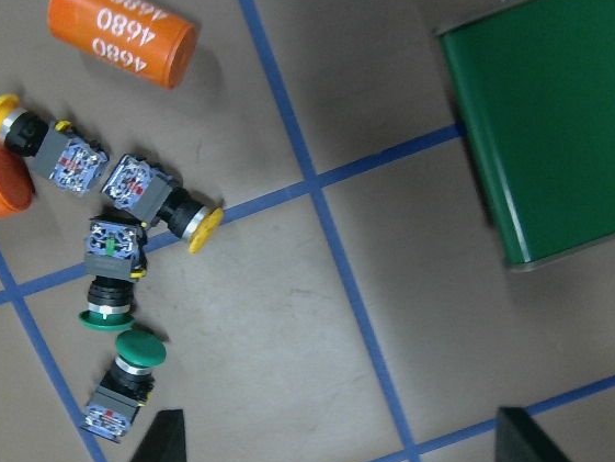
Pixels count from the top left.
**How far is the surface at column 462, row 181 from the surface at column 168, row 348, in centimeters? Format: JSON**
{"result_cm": 25.9}

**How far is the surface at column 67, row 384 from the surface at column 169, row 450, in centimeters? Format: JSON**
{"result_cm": 32.0}

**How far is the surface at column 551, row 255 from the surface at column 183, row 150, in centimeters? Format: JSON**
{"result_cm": 25.7}

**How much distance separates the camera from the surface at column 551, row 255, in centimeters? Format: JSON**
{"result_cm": 31.7}

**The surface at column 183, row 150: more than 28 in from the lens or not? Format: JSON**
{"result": false}

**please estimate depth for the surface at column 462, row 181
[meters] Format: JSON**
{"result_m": 0.379}

